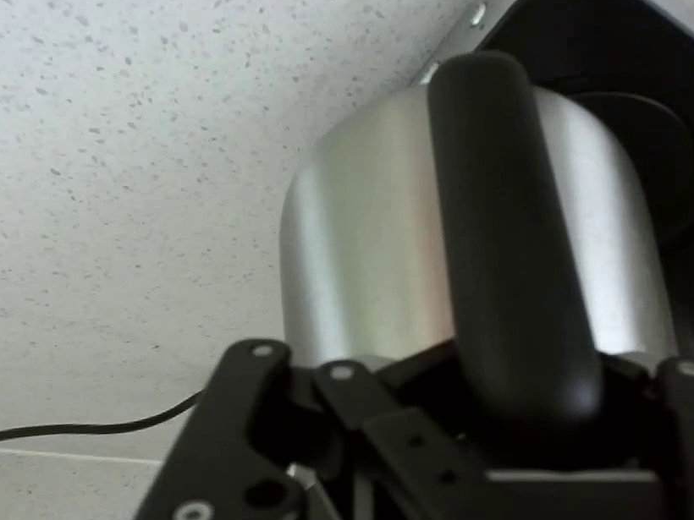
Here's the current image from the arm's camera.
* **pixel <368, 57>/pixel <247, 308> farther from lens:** pixel <247, 308>
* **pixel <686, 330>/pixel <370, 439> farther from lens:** pixel <686, 330>
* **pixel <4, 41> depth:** 0.26 m
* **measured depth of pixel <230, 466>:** 0.09 m
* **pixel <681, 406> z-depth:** 0.10 m
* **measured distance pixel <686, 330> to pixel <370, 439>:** 0.29 m
